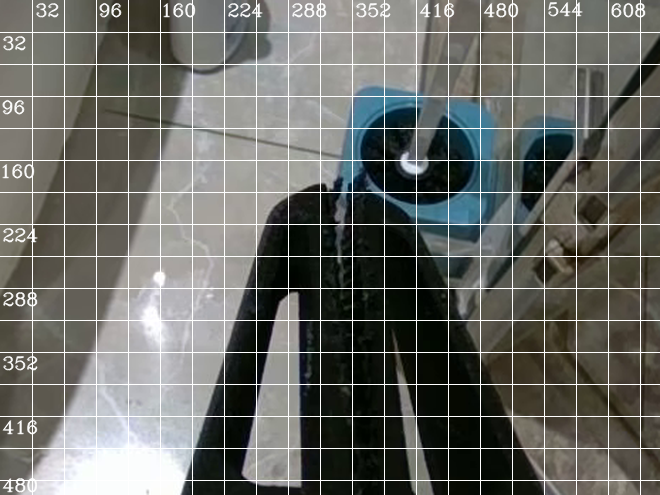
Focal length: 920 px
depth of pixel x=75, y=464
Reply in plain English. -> About 27.0 inches from the camera.
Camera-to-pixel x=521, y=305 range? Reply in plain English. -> Somewhere near 21.5 inches.
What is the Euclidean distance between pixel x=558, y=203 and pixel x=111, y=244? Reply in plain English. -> Around 16.6 inches.
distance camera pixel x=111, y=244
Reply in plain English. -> It's about 30.1 inches away.
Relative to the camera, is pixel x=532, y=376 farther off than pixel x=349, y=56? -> no
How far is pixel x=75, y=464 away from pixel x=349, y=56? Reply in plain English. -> Around 17.9 inches.
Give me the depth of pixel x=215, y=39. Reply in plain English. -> Approximately 31.9 inches.
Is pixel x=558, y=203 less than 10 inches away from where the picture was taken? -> no
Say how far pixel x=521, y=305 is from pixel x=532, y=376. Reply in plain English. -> About 7.3 inches, straight-line.
